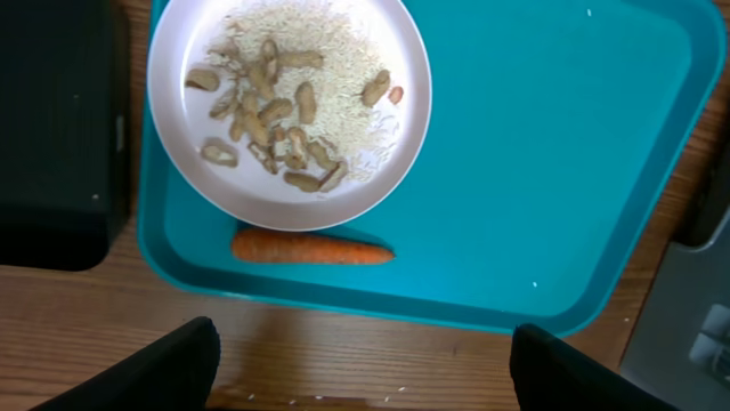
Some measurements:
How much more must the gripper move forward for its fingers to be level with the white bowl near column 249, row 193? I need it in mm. 183 mm
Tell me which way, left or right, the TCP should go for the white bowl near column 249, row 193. left
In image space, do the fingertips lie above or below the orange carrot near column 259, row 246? below
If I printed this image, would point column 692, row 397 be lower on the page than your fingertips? yes
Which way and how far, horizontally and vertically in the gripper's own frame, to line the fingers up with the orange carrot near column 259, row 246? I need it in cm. left by 7.8 cm, then down by 7.5 cm
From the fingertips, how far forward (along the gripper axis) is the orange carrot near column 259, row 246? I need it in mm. 163 mm
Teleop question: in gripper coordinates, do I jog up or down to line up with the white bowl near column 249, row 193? down
